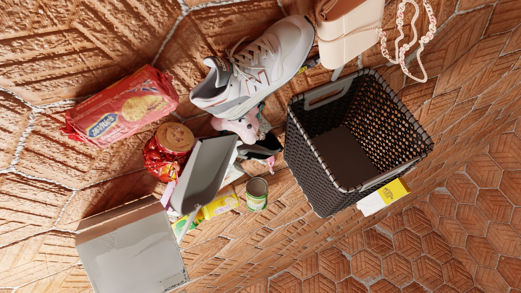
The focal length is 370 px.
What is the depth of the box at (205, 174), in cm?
84.5
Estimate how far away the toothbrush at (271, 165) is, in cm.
105.4
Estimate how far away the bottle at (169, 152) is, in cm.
70.4
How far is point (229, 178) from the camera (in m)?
0.932
